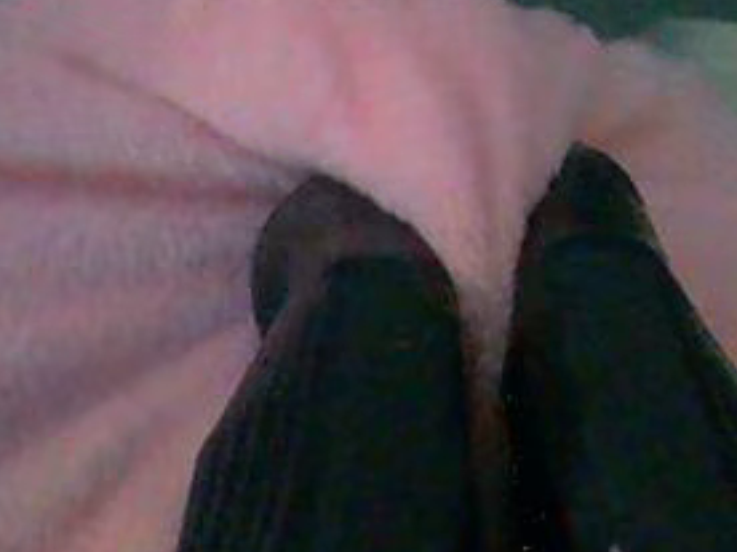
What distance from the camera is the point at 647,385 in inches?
2.58

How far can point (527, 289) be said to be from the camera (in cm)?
7.3

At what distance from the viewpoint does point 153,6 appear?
110mm

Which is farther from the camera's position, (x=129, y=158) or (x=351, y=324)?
(x=129, y=158)

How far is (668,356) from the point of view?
67 mm

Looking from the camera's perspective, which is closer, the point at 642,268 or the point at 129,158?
the point at 642,268

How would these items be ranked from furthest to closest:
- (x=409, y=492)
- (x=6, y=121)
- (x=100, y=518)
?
(x=6, y=121), (x=100, y=518), (x=409, y=492)

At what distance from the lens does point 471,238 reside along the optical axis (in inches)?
3.06

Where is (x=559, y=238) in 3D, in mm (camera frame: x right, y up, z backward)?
(13, 3, -74)

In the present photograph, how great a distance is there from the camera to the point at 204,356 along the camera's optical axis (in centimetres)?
9.5

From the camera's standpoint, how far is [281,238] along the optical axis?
0.08 meters

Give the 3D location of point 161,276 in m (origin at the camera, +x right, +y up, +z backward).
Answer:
(-0.019, 0.000, -0.100)

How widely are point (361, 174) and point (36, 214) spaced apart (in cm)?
3.7

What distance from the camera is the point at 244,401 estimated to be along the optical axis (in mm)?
69

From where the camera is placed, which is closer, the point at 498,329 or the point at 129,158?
the point at 498,329

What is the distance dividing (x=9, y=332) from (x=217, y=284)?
19mm

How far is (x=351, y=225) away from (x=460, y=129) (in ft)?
0.04

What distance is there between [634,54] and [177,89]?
0.203 feet

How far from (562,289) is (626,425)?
0.01 m

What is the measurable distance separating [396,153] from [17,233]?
4.0 centimetres

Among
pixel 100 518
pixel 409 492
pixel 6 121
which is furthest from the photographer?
pixel 6 121

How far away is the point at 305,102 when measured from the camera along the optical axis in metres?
0.09

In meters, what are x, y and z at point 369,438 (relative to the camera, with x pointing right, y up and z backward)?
(0.000, -0.009, -0.063)
